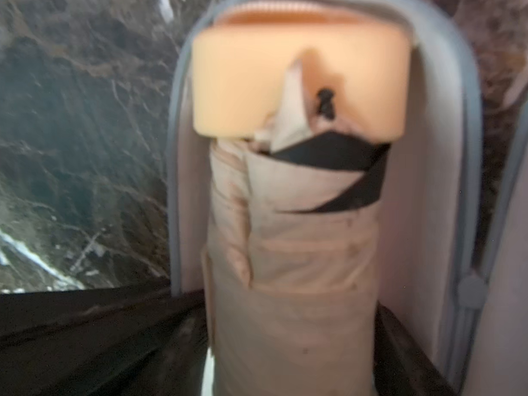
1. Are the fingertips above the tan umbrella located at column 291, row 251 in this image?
No.
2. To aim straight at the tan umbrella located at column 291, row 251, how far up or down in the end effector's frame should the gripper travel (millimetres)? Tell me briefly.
Nudge it 42 millimeters up.
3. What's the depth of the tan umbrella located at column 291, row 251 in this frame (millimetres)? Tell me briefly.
Its depth is about 64 millimeters.
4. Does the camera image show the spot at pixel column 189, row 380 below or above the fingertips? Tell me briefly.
The spot at pixel column 189, row 380 appears below the fingertips in the camera image.
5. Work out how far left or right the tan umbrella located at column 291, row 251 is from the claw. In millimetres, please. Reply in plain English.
1 millimeter right to line up with the tan umbrella located at column 291, row 251.
